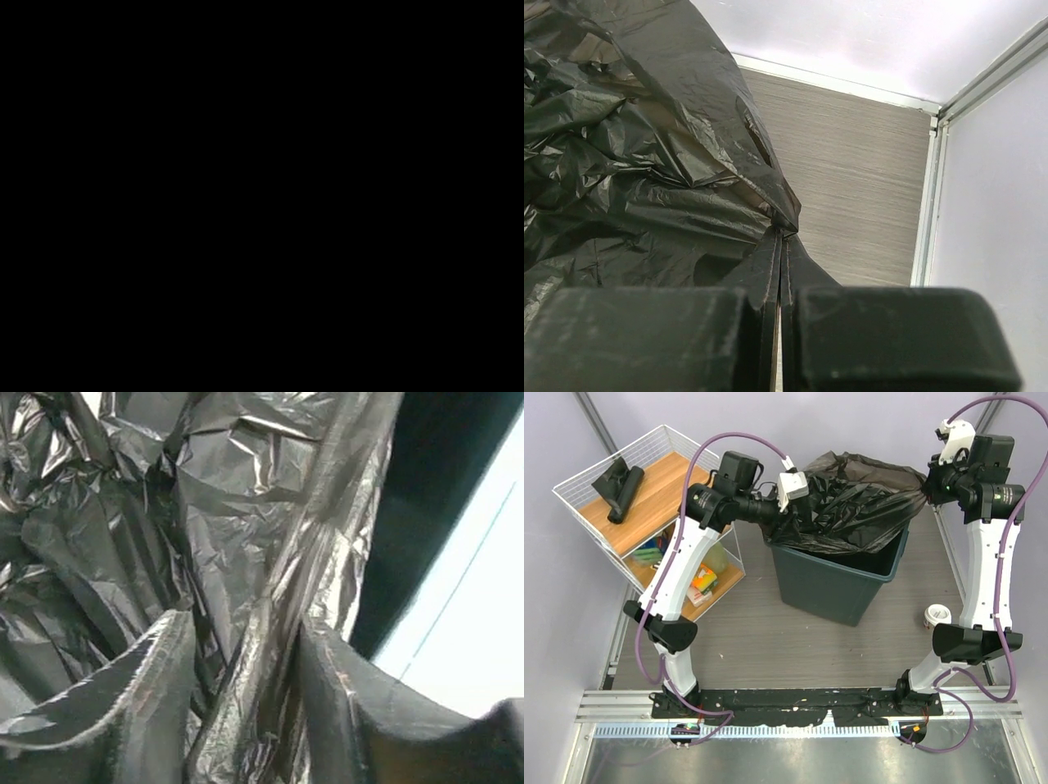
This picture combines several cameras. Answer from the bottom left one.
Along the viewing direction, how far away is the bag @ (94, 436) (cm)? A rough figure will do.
25 cm
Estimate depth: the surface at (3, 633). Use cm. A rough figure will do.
18 cm
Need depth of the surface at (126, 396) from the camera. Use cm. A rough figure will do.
24 cm
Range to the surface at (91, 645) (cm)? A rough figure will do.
21 cm
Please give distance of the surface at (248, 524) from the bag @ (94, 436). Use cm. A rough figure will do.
10 cm
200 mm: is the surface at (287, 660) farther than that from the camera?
No
